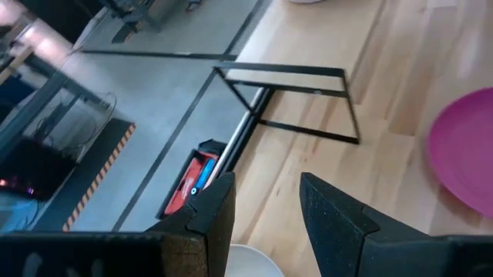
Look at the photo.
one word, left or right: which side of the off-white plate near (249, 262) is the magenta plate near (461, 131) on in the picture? right
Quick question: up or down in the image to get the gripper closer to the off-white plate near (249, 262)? down
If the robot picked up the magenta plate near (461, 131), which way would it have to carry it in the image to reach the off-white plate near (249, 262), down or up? down
